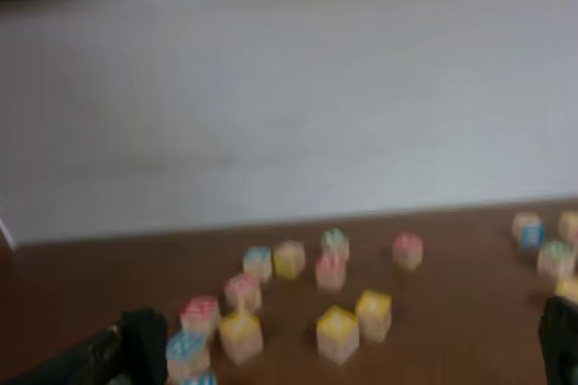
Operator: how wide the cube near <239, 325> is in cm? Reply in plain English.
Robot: I'd say 4.1 cm.
